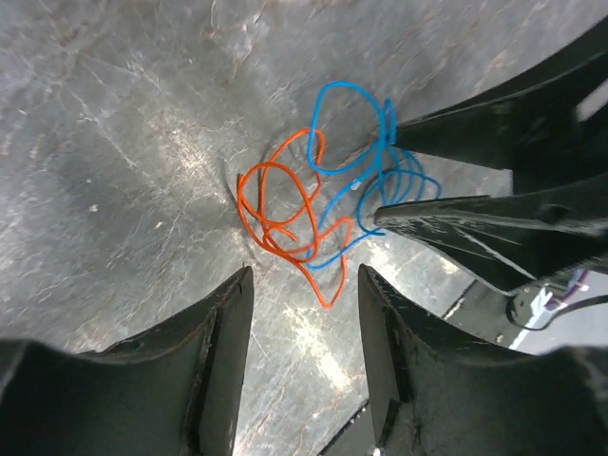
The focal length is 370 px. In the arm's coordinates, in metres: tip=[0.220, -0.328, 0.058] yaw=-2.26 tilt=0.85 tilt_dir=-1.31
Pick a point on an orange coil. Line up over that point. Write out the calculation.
Orange coil: pixel (267, 242)
Where the gripper would land: (250, 250)
Error right in the picture: about 0.009 m
Error up in the picture: about 0.003 m
Picture right, in the arm's axes = (cos(yaw), sin(yaw)) = (cos(-2.26), sin(-2.26)) = (-0.636, -0.772)
Picture up, in the arm's axes = (-sin(yaw), cos(yaw)) = (0.772, -0.636)
Move = error right * picture right + error up * picture up = 0.009 * (-0.636, -0.772) + 0.003 * (0.772, -0.636) = (-0.003, -0.009) m
Goal = tip + move = (0.220, -0.328) + (-0.003, -0.009) = (0.217, -0.337) m
Length of the move = sqrt((-0.003)^2 + (-0.009)^2) = 0.009 m
Lined up already (within 0.02 m)? 0.009 < 0.02, so yes
